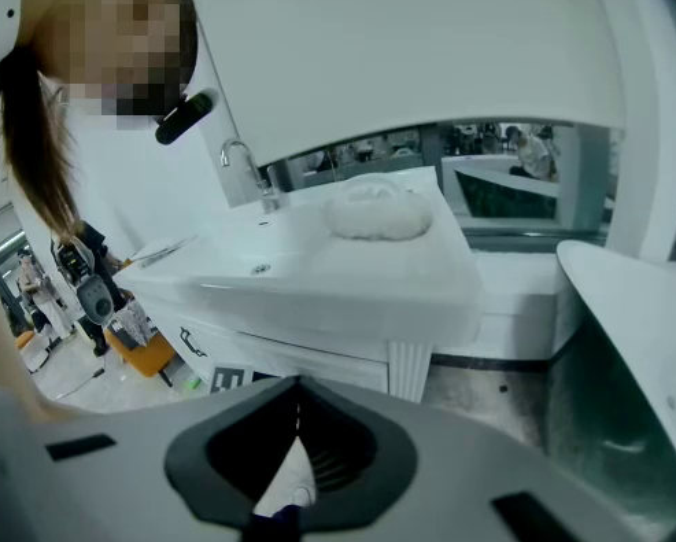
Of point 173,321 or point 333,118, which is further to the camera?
point 333,118

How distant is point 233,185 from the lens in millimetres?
798

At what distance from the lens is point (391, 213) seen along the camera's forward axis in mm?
289

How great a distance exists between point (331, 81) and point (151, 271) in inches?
35.43

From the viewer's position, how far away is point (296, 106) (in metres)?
0.646

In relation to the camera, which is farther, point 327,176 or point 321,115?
point 327,176

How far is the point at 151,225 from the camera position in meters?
1.071

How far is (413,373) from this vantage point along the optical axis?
26.0 centimetres

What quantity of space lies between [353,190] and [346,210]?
42 mm

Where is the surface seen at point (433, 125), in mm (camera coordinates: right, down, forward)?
(337, -481, 601)

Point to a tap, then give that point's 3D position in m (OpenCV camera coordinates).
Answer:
(225, 159), at (-0.288, -0.300, 0.459)

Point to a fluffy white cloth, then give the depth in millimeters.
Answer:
(380, 211), 297 millimeters

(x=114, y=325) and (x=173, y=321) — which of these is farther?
(x=114, y=325)

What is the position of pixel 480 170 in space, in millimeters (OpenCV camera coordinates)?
(918, -621, 1147)

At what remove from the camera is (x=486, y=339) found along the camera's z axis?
2.443 ft

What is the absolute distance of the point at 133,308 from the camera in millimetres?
764

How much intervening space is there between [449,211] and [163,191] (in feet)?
4.232

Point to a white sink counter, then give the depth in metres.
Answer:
(327, 269), 0.256 metres

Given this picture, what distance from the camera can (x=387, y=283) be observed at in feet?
0.630

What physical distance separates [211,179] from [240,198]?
0.506 feet
